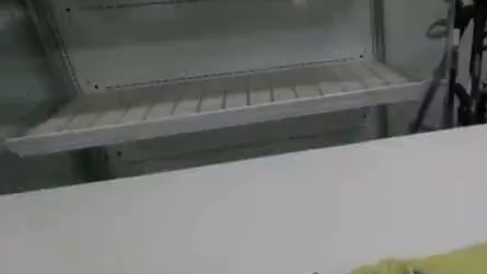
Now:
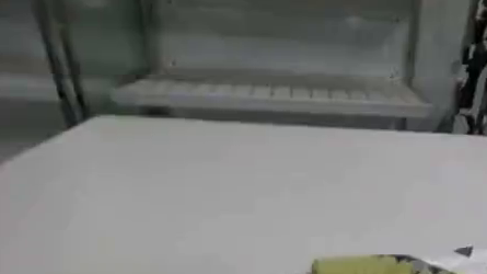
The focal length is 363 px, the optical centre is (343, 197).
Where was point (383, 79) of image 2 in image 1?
[351, 60]
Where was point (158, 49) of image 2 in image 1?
[71, 74]
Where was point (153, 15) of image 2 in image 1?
[53, 31]
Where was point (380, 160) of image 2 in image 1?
[409, 199]
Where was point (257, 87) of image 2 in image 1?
[204, 99]
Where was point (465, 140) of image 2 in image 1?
out of view
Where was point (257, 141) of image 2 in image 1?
[212, 205]
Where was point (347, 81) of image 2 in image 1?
[311, 71]
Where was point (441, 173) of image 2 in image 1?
out of view
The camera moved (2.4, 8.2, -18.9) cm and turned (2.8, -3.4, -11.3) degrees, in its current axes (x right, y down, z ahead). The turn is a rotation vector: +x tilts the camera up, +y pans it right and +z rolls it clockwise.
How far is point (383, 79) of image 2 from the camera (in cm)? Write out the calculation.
Same point in image 1: (351, 60)
Lens distortion: small
Corrected for the turn = (351, 60) rotated by (-2.8, 3.4, 11.3) degrees = (397, 85)
Disparity in x = 397 - 383 = 14 px
Pixels from centre = 397 - 343 = 54 px
Depth = (focal length × move right - pixels from centre × move ahead) / disparity = (363 × 2.4 - 54 × (-18.9)) / 14 = (871.2 - (-1020.6)) / 14 = 1891.8 / 14 = 135.1 cm
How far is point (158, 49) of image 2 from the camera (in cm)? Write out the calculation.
Same point in image 1: (71, 74)
Lens distortion: small
Corrected for the turn = (71, 74) rotated by (-2.8, 3.4, 11.3) degrees = (133, 52)
Disparity in x = 133 - 158 = -25 px
Pixels from centre = 133 - 343 = -210 px
Depth = (focal length × move right - pixels from centre × move ahead) / disparity = (363 × 2.4 - (-210) × (-18.9)) / (-25) = (871.2 - 3969) / (-25) = -3097.8 / (-25) = 123.9 cm
